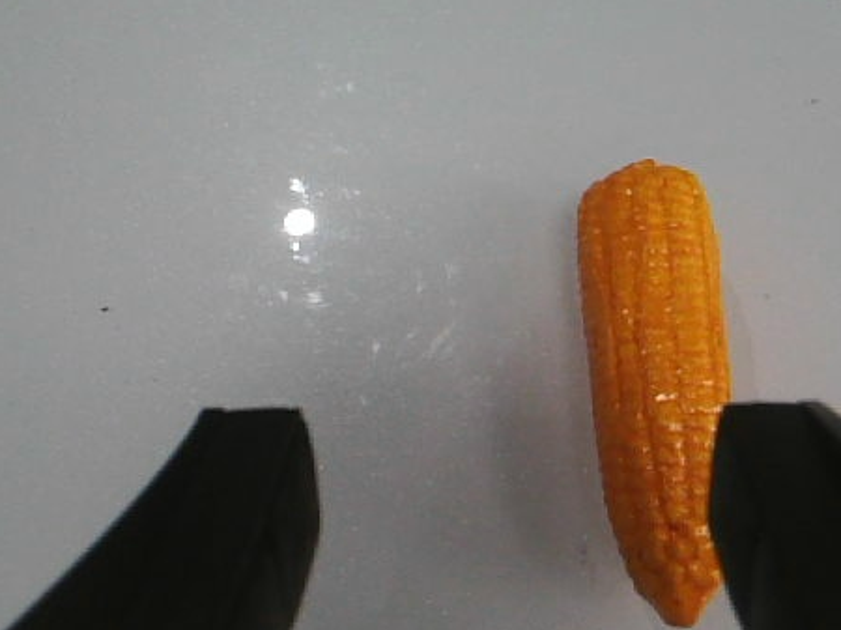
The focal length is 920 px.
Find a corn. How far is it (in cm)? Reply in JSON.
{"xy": [649, 240], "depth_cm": 27.6}
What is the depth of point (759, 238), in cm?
32.6
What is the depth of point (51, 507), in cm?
29.3
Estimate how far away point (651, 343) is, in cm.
26.5
